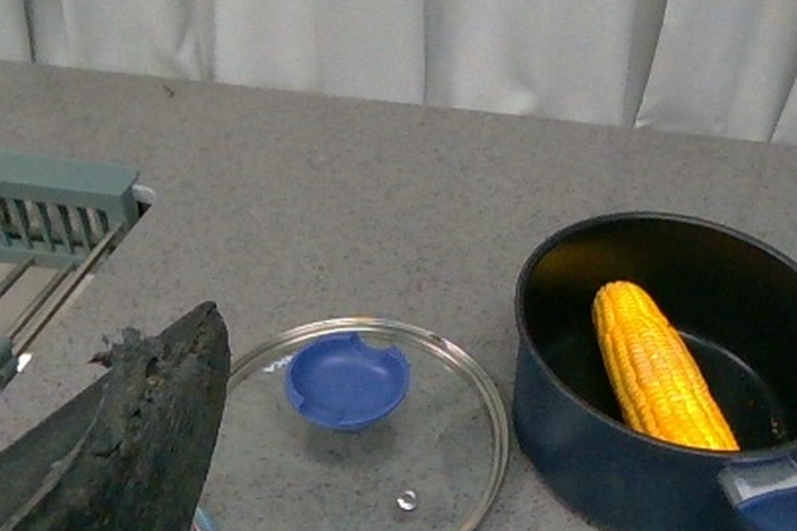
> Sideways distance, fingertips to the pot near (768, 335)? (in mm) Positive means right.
+157
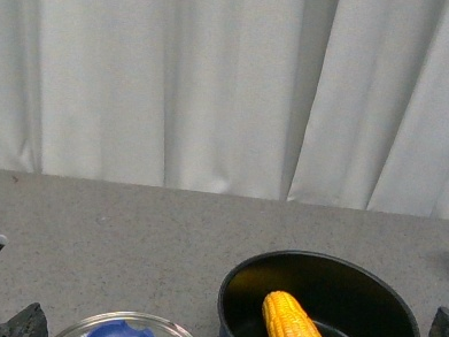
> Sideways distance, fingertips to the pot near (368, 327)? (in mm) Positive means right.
+162
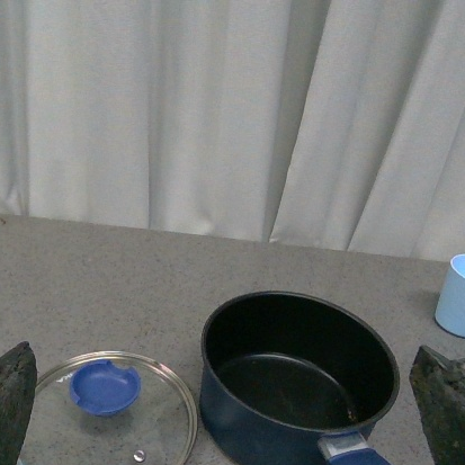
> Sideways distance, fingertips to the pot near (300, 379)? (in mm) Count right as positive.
+116
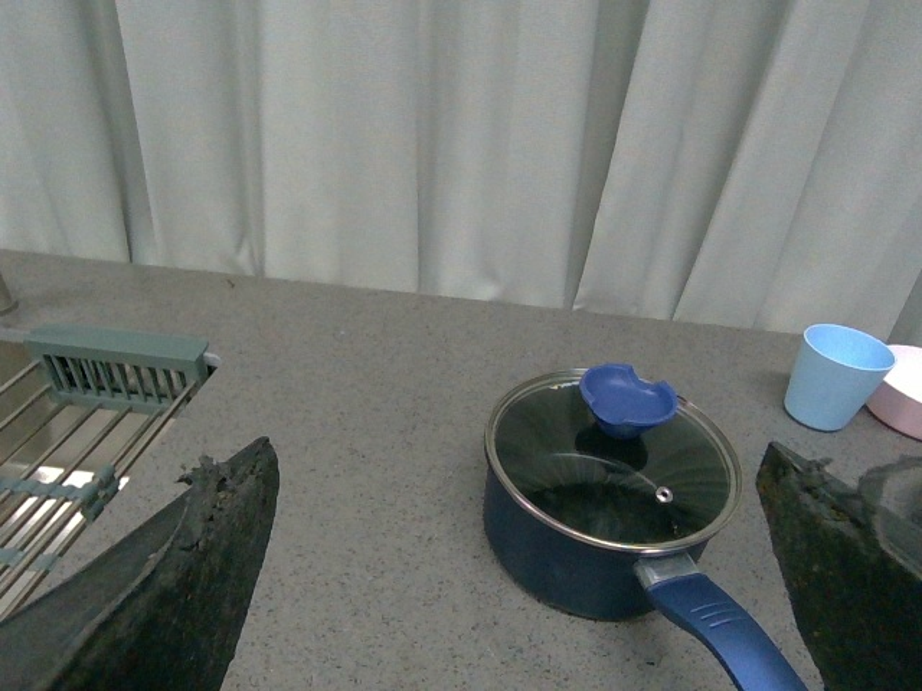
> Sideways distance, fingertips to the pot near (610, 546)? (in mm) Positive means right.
+75
